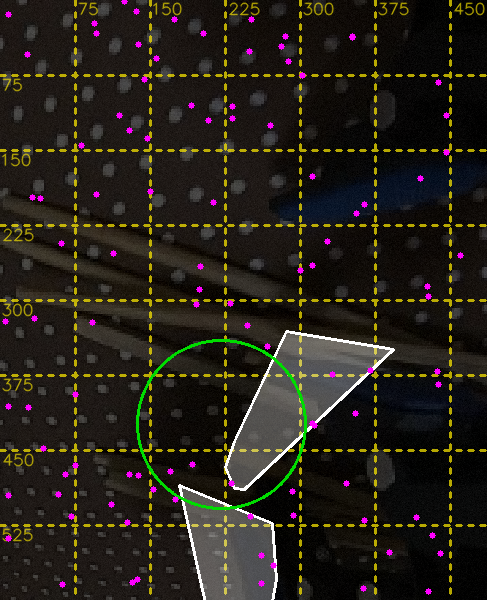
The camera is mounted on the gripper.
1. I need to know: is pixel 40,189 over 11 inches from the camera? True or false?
false
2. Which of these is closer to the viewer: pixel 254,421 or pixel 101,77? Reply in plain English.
Pretty sure it's pixel 101,77.
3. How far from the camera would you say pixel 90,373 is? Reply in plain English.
Around 6.6 inches.
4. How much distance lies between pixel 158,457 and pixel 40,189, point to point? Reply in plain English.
Estimated: 4.0 inches.
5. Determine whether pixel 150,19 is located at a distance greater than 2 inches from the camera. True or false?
true
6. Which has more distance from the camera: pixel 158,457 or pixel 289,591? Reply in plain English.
Pixel 158,457 is further.
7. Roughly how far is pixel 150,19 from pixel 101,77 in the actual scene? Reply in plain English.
0.9 inches
